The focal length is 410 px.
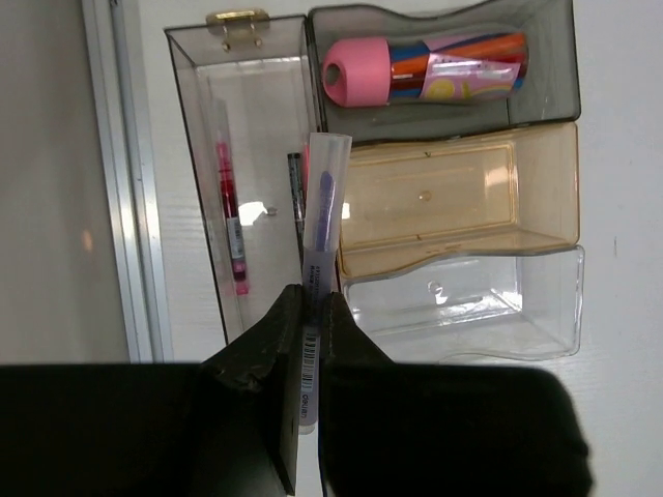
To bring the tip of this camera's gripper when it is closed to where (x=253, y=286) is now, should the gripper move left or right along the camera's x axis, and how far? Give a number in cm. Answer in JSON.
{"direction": "left", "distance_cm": 5.4}

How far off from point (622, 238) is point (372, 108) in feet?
0.786

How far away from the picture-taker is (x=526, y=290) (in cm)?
33.9

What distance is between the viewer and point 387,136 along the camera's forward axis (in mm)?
302

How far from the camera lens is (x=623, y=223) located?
33.8cm

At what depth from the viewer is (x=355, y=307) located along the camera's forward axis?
32.5cm

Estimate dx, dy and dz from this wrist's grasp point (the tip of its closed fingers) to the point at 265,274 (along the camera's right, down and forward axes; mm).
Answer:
(-44, 1, 163)

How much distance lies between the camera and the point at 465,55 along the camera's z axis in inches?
10.08

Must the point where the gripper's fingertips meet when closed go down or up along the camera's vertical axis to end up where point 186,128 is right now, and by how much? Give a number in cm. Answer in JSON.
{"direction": "up", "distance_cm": 8.9}

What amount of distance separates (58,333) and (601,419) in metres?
0.463

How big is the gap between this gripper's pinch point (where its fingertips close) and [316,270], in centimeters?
1.4

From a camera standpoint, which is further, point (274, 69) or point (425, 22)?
point (274, 69)

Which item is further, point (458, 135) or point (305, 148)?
point (305, 148)

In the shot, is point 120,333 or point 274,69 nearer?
point 274,69

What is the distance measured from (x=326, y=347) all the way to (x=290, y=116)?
0.785ft

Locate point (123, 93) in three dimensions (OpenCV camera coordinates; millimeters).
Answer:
(-154, -118, 299)

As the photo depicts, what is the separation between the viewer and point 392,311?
0.329 metres

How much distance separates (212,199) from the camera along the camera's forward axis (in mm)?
298

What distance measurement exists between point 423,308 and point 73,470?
0.318 meters

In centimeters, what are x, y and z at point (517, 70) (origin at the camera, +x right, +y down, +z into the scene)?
(12.0, -11.7, 26.0)

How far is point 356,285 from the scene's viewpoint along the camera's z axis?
322 millimetres

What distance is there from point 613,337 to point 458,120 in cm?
23.8

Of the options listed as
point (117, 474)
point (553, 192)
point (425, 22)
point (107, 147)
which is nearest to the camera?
point (117, 474)

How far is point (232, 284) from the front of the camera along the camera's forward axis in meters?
0.309

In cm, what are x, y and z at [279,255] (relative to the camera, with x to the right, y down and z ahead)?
(-4.0, 0.2, 31.1)

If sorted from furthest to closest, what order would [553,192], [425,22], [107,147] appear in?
[107,147] > [553,192] > [425,22]

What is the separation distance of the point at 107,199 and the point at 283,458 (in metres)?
0.291
